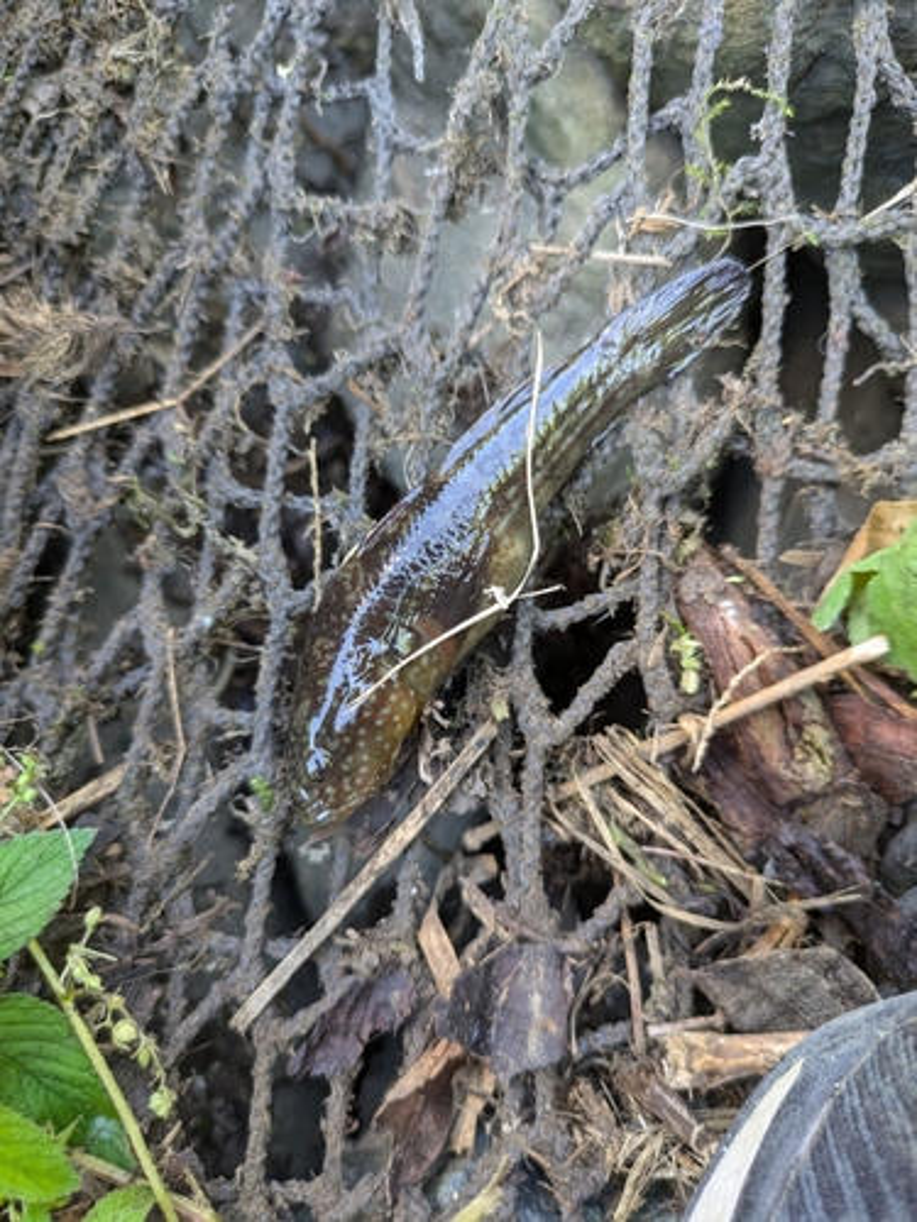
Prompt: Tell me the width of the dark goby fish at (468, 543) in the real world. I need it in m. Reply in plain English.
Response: Best guess: 0.041m.

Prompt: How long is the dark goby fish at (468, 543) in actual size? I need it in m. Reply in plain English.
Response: Best guess, 0.198m.

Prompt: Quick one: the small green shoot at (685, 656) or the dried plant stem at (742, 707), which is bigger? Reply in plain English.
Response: The dried plant stem is the larger one.

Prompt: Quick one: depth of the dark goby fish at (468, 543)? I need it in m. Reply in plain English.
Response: Maybe 0.390m.

